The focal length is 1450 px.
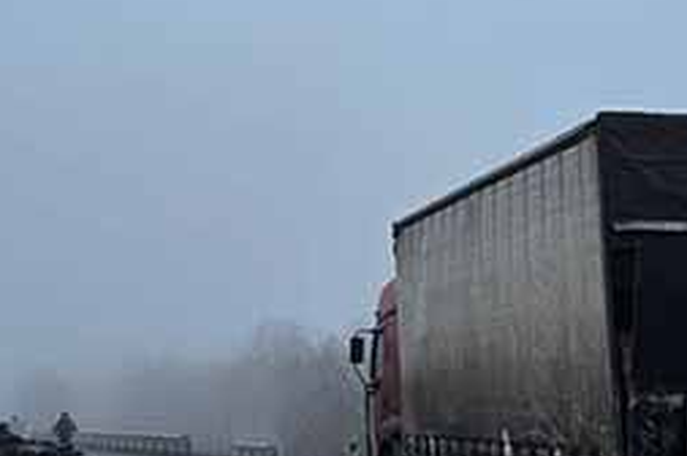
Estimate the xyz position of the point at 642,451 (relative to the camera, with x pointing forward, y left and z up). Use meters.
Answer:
(12.50, -2.59, -1.95)

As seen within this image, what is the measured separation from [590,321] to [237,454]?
40884 millimetres

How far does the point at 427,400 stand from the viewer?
61.9ft

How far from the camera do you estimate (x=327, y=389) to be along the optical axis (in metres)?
68.0

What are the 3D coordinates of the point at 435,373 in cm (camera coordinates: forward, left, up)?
(1849, -118, -186)

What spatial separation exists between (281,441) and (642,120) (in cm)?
5954

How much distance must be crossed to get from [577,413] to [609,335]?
1.13 m

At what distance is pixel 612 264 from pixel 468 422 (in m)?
4.69

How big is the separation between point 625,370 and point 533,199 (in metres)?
2.76

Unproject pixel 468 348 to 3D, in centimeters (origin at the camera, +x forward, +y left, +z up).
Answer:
(1707, -148, -143)

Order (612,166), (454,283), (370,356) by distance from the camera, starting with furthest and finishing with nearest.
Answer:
(370,356)
(454,283)
(612,166)

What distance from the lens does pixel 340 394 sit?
216ft

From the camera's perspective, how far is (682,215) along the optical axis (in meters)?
13.2

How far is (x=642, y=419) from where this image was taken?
12.6 meters

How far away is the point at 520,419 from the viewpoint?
15.2 meters

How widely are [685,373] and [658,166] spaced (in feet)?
6.33

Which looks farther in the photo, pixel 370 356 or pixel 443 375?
pixel 370 356

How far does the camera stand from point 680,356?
12.6 meters

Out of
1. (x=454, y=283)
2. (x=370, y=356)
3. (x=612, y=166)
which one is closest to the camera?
(x=612, y=166)

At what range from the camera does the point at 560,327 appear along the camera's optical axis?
14022 mm

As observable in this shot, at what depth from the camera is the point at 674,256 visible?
12581mm

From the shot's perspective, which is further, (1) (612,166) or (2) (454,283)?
(2) (454,283)
